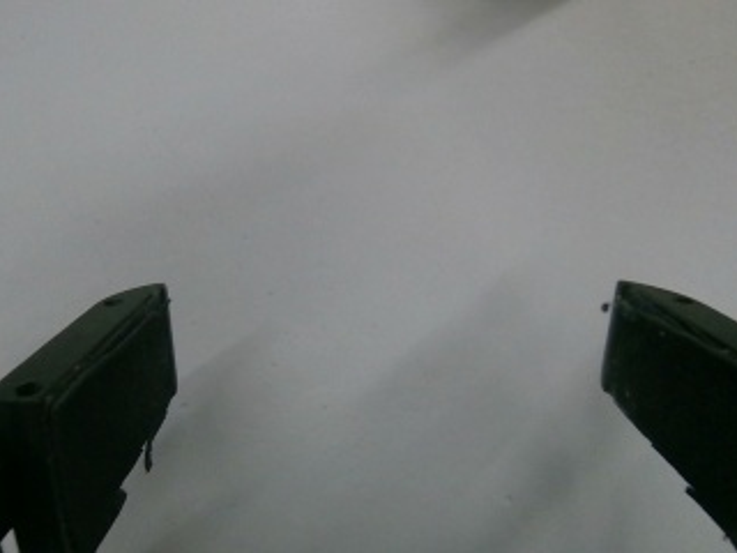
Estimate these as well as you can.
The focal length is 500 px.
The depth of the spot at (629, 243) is 142 mm.
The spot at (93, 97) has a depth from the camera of 154 mm.
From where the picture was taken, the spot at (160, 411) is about 85 mm away.
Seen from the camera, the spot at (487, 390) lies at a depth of 118 mm.
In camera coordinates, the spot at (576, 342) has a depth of 125 mm.
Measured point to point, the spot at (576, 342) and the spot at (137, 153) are 132 mm apart.
